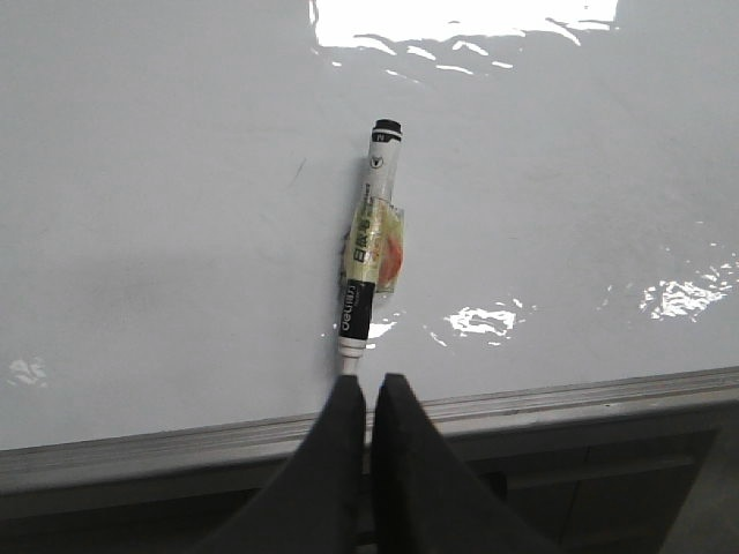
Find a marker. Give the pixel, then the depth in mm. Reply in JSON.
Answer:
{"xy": [367, 278], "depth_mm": 272}

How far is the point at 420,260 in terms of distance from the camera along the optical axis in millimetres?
300

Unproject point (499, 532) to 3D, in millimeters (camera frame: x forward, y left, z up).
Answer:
(65, -15, -32)

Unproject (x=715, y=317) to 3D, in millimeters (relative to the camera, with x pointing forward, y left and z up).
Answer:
(320, -192, -36)

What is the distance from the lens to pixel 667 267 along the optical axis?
12.54 inches

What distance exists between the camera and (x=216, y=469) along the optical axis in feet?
0.91

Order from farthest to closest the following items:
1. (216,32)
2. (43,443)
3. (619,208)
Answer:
(619,208) > (216,32) > (43,443)

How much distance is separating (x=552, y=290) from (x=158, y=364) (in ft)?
0.68

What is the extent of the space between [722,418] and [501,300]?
0.15 m

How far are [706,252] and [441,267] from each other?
5.99 inches

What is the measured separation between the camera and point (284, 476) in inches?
3.02

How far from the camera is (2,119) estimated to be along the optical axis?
27.9cm

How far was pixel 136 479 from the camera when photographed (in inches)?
10.65

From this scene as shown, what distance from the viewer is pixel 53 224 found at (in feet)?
0.91

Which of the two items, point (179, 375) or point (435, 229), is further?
point (435, 229)

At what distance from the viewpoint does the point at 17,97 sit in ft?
0.92

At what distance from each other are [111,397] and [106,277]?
5.8 cm

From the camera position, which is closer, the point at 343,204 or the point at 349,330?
the point at 349,330
